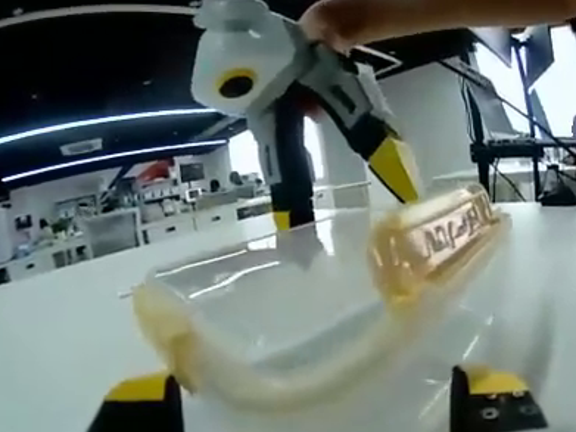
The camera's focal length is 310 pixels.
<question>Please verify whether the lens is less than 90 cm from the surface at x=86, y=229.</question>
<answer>Nope.</answer>
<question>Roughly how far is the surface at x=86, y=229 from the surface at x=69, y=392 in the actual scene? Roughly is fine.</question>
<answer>Approximately 207 cm.</answer>
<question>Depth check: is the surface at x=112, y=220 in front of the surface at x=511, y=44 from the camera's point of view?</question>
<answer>Nope.</answer>
